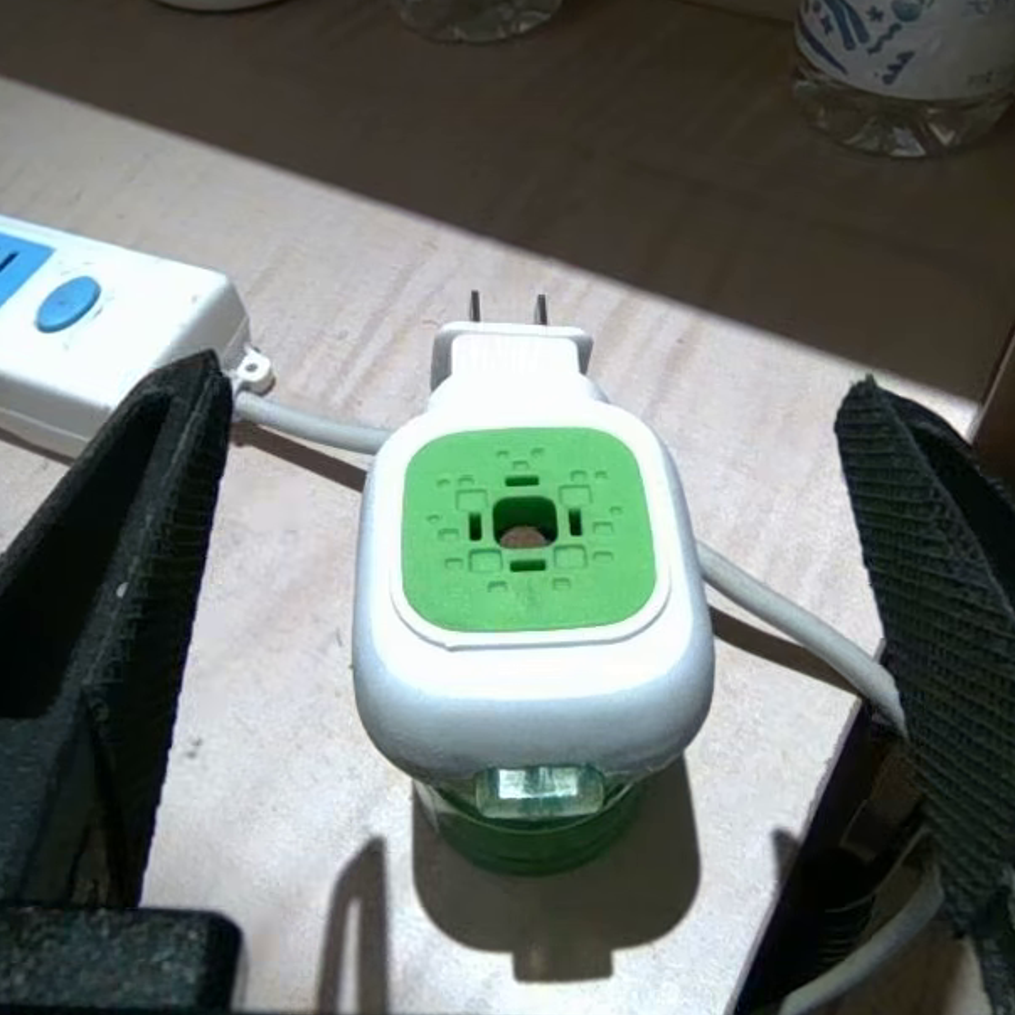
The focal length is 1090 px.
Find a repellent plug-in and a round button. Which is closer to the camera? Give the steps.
Repellent plug-in: pixel (534, 615), depth ≈ 15.1 cm
Round button: pixel (71, 303), depth ≈ 28.1 cm
Compare the depths: 15.1 < 28.1
Closer: repellent plug-in
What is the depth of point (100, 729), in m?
0.08
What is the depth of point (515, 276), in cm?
32.0
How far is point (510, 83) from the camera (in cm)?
38.6
